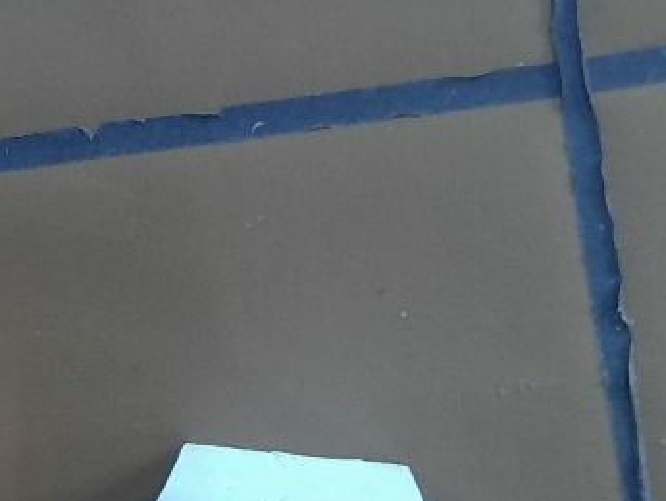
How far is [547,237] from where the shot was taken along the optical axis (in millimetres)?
236

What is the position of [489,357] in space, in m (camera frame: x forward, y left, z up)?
(0.237, -0.040, -0.027)

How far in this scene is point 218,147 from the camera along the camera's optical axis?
0.23 m

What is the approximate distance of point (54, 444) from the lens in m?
0.23

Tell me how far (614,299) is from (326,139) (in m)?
0.09

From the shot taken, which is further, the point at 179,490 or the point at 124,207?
the point at 124,207

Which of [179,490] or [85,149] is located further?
[85,149]

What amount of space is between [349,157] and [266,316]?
4.7 cm

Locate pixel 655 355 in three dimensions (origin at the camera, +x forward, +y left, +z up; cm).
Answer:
(23.8, -8.2, -2.7)

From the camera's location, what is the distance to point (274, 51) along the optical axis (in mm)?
232

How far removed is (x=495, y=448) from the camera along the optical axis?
238 mm

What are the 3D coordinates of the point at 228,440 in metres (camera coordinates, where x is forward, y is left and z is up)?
(0.236, 0.027, -0.049)

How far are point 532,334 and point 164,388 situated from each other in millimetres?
96

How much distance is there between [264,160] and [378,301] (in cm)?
4.7

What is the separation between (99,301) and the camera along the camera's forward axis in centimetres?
23.4

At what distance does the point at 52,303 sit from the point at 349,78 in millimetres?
98

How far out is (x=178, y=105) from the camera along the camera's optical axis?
23.2 centimetres

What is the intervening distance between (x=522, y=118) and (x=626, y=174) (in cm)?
3.0

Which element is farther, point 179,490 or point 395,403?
point 395,403

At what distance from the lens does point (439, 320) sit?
0.24 m

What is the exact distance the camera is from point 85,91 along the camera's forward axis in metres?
0.23
